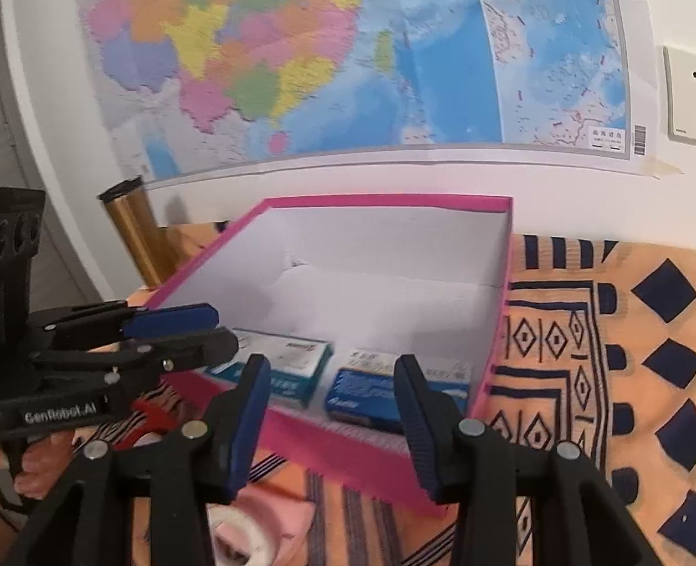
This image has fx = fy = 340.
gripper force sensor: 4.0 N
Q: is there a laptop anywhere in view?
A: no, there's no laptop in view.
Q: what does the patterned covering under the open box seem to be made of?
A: it looks like it's made of woven fabric.
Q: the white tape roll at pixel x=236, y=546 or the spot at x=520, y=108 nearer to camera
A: the white tape roll at pixel x=236, y=546
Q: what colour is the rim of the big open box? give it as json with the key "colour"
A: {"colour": "pink"}
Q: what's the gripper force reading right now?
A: 4.0 N
